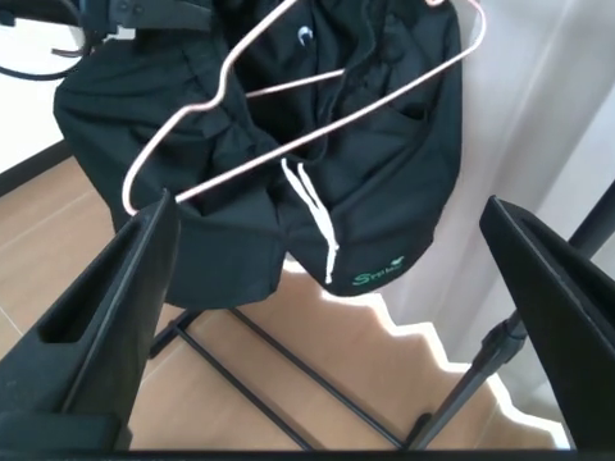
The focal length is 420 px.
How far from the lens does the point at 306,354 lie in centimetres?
130.0

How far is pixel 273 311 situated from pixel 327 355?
232 mm

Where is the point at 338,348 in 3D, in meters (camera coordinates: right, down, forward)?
(0.100, 0.376, 1.313)

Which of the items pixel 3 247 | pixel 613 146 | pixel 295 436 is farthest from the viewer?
pixel 3 247

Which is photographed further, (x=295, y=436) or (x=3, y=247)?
(x=3, y=247)

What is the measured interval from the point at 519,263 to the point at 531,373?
1.140m

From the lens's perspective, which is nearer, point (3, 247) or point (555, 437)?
point (555, 437)

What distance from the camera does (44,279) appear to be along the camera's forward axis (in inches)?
59.38

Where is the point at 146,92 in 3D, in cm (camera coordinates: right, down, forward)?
(-17.5, -15.0, 44.5)

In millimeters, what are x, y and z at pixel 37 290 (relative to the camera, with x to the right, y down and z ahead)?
(-984, 218, 1478)

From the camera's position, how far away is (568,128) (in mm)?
647

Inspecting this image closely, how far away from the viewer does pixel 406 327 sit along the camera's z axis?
1365mm

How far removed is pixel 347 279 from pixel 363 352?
28.37 inches

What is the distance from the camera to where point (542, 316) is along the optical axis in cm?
13.4

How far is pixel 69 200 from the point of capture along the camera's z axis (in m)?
1.783

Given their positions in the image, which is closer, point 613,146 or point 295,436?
point 613,146

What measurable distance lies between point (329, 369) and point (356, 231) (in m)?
0.810

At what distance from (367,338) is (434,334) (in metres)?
0.213

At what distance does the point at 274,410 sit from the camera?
118.6 cm

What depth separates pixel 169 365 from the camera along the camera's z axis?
1.263m

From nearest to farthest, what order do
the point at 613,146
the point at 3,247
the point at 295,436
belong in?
1. the point at 613,146
2. the point at 295,436
3. the point at 3,247

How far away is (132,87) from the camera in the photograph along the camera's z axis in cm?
44.2

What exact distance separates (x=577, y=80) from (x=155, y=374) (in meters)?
1.248
